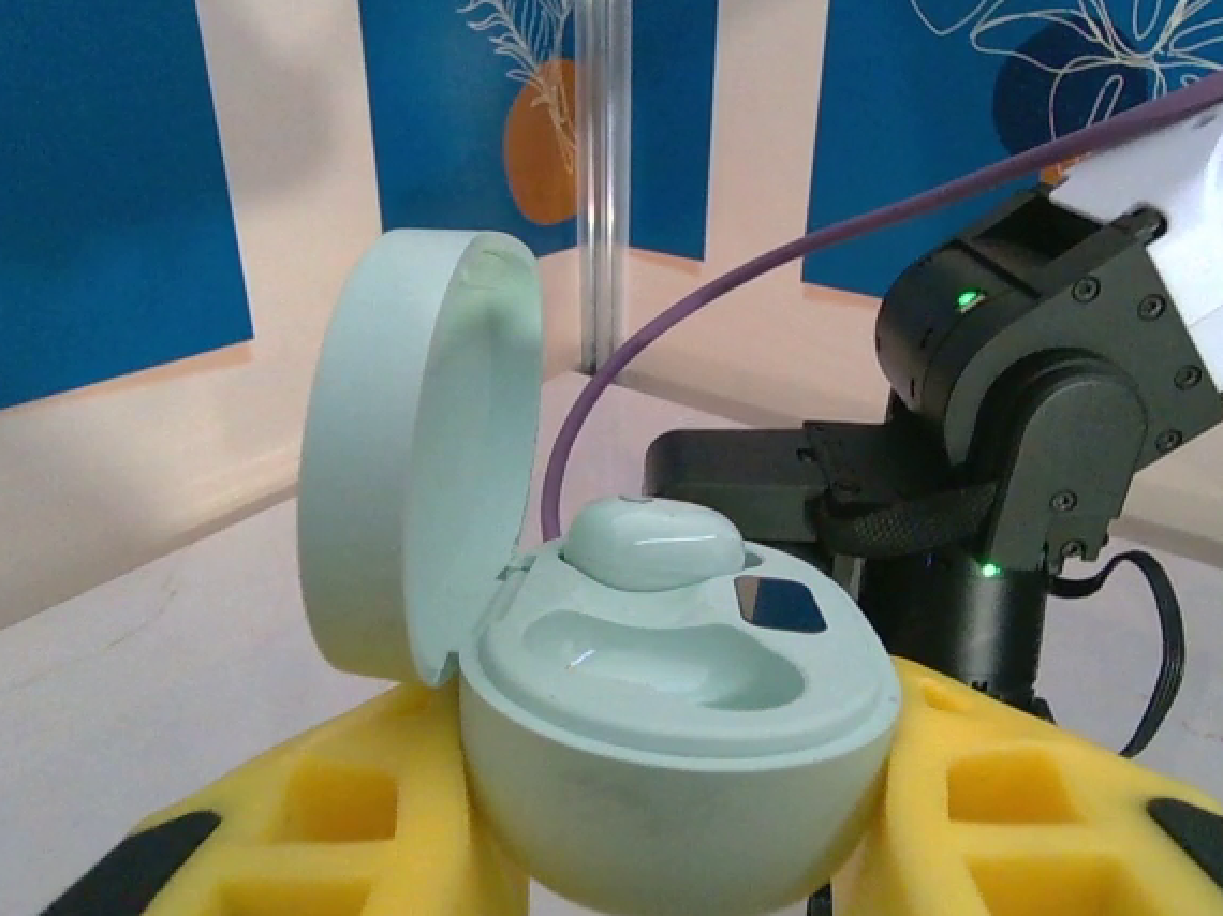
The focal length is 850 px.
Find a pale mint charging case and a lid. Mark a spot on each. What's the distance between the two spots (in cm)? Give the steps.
Pale mint charging case: at (674, 751), depth ≈ 5.9 cm
Lid: at (382, 530), depth ≈ 6.0 cm
Difference across the image ≈ 2.6 cm
Depth difference = 6.0 − 5.9 = 0.1 cm
Total distance = √(difference across the image² + depth difference²) = √(2.6² + 0.1²) = 2.6 cm
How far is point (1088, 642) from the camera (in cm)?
53.5
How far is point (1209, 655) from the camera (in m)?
0.525
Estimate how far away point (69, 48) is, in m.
0.488
